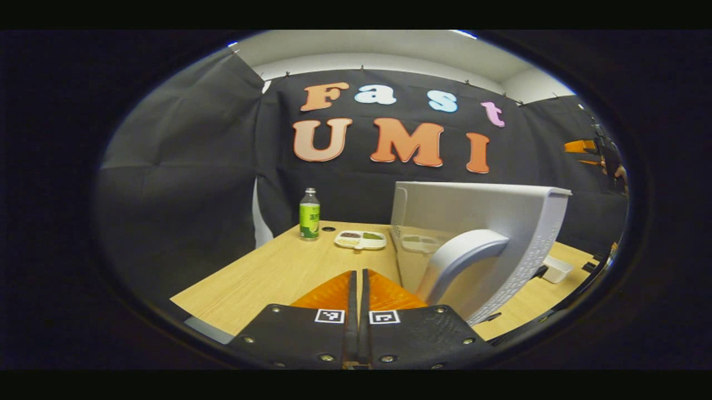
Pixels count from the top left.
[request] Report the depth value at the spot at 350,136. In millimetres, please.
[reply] ~863 millimetres
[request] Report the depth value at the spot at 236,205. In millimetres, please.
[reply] ~770 millimetres
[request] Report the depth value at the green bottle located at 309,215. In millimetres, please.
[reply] ~527 millimetres
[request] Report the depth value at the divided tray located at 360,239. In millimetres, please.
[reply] ~595 millimetres
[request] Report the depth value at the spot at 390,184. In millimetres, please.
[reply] ~895 millimetres
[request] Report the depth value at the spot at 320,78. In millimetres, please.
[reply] ~843 millimetres
